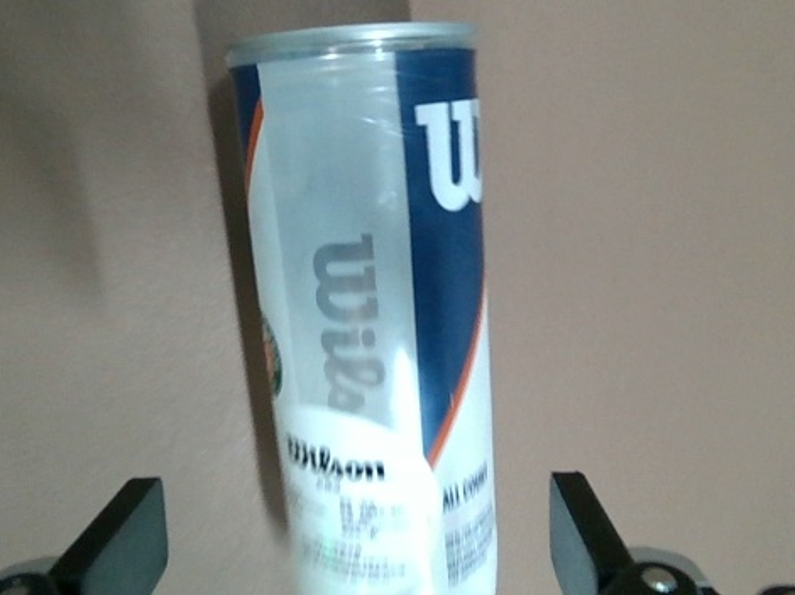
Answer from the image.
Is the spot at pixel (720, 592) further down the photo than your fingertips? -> Yes
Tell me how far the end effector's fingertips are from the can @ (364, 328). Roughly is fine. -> About 4 cm
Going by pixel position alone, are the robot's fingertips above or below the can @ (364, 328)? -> Below
